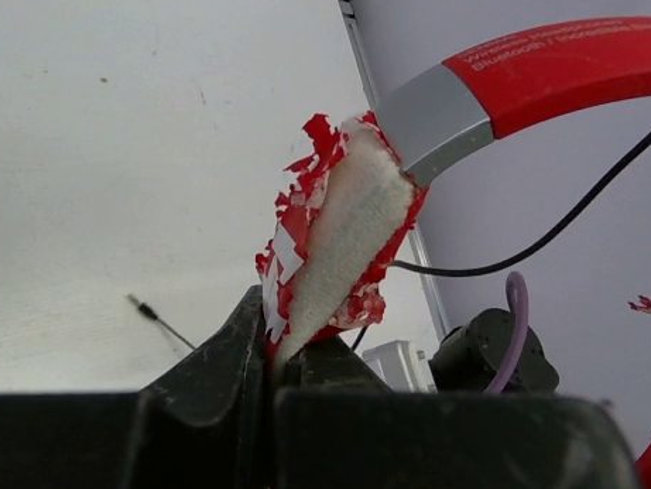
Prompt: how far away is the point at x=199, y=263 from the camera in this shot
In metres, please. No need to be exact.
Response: 0.57

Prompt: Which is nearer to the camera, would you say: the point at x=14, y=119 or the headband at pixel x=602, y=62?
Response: headband at pixel x=602, y=62

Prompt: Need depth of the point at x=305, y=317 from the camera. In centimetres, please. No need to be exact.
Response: 9

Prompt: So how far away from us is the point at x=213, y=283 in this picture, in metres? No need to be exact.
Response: 0.57

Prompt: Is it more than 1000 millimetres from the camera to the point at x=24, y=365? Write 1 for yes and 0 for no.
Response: 0

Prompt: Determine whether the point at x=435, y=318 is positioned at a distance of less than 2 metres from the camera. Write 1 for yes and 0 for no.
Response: 1

